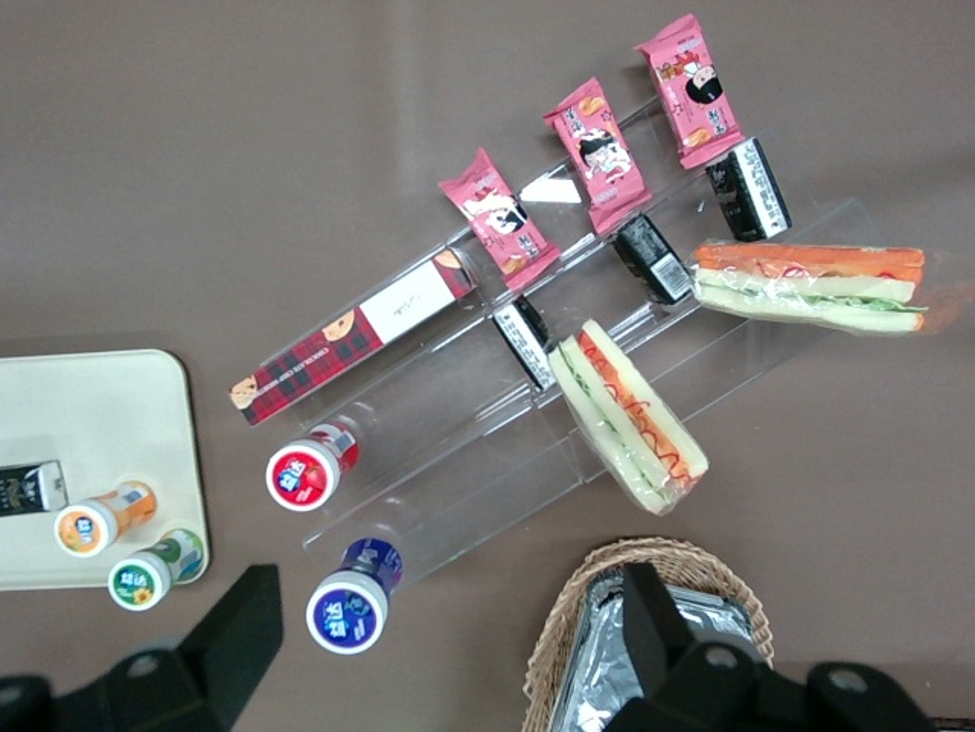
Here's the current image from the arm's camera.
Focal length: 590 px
Q1. I need the width of the sandwich at [645, 446]. Report lengths in inches. Don't use digits.
A1. Two inches.

